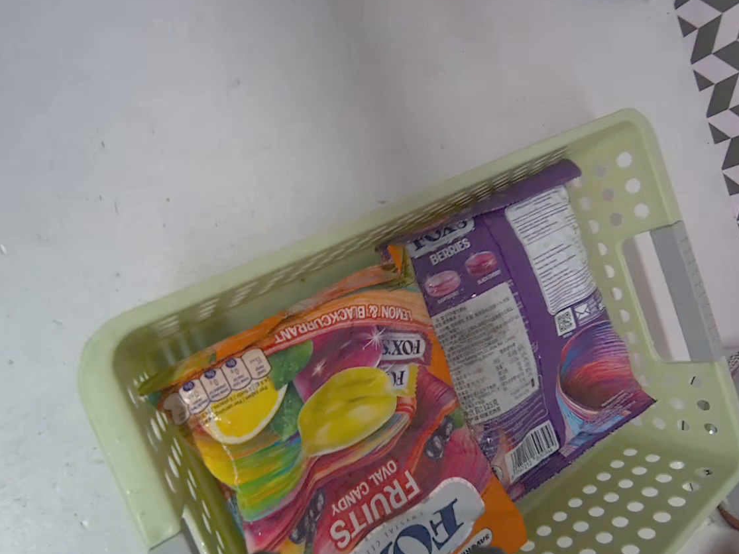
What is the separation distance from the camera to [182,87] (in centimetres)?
23.4

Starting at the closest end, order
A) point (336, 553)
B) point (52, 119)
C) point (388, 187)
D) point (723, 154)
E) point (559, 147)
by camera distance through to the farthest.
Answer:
1. point (336, 553)
2. point (52, 119)
3. point (559, 147)
4. point (388, 187)
5. point (723, 154)

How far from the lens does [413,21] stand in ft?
1.014

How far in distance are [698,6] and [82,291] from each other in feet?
1.718

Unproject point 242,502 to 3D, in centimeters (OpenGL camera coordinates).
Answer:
(-4.7, -7.9, -15.7)

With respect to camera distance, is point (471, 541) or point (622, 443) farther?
point (622, 443)

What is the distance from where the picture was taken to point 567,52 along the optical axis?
0.383 metres

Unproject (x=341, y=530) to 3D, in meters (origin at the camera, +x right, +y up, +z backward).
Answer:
(-0.011, -0.098, -0.176)

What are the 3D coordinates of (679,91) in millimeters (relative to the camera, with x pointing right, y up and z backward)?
(292, 162, -447)

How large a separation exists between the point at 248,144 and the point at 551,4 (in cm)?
28.5

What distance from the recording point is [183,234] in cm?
22.4

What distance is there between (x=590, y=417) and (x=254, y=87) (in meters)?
0.256

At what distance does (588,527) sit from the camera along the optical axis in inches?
9.88

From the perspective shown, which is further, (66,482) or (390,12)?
(390,12)

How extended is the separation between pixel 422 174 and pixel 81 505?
0.254 m

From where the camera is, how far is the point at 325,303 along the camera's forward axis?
0.641ft

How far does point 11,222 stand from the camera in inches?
7.55

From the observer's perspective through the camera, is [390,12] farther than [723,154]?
No

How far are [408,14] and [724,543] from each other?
0.487 metres

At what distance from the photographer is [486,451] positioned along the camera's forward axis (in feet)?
0.754

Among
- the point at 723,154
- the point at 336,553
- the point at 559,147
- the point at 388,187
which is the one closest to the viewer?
the point at 336,553

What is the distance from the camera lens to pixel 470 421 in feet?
0.758

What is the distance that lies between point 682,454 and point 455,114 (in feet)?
0.819
